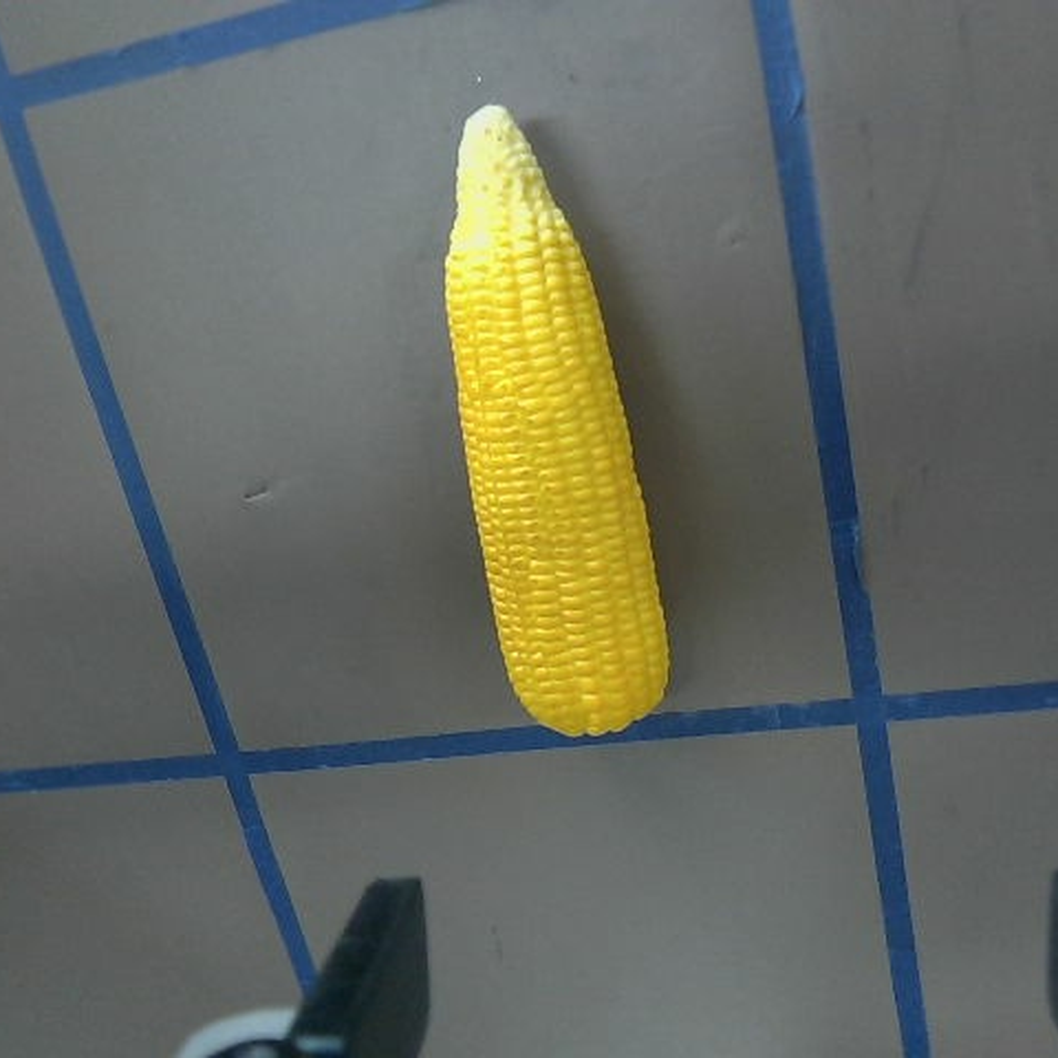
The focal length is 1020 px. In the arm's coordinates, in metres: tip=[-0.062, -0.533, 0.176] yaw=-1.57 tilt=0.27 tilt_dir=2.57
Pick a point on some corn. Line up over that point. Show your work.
Corn: pixel (558, 501)
Spot straight below the gripper: (768, 535)
Error right in the picture ≈ -0.058 m
Error up in the picture ≈ 0.023 m
Picture right, in the arm's axes = (cos(yaw), sin(yaw)) = (cos(-1.57), sin(-1.57)) = (0.001, -1.000)
Picture up, in the arm's axes = (-sin(yaw), cos(yaw)) = (1.000, 0.001)
Move = error right · picture right + error up · picture up = -0.058 · (0.001, -1.000) + 0.023 · (1.000, 0.001) = (0.023, 0.058) m
New position = tip + move = (-0.062, -0.533) + (0.023, 0.058) = (-0.039, -0.475) m
Length of the move = √(0.023² + 0.058²) = 0.062 m
Already lined up (within 0.02 m)? 0.062 ≥ 0.02, so no
